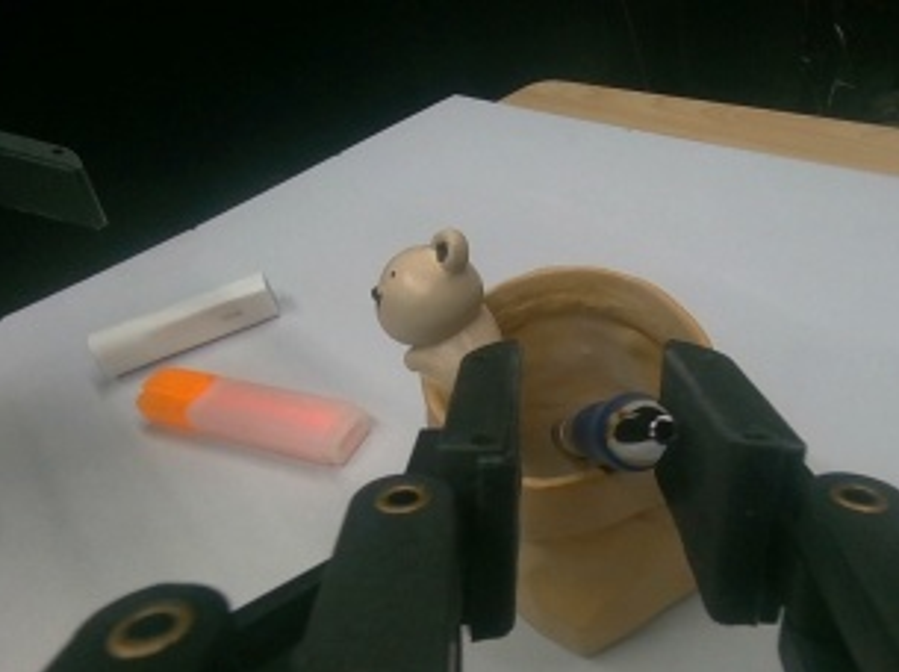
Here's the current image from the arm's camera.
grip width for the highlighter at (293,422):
2.7 cm
